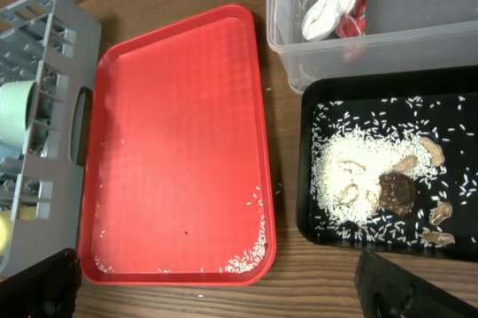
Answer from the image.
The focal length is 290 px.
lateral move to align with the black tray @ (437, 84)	Right: 23.3 centimetres.
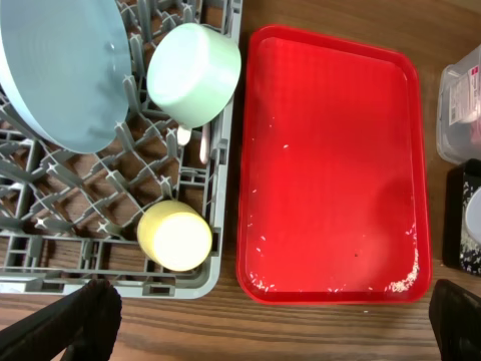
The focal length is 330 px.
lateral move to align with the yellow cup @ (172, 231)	Left: 9.7 centimetres.
